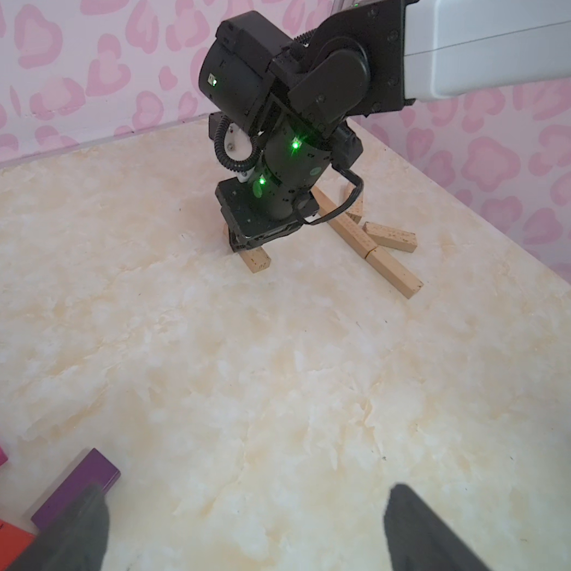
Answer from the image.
gripper advance to level with the purple block at 95,470: 13.9 centimeters
the purple block at 95,470 left-right offset: 11.9 centimeters left
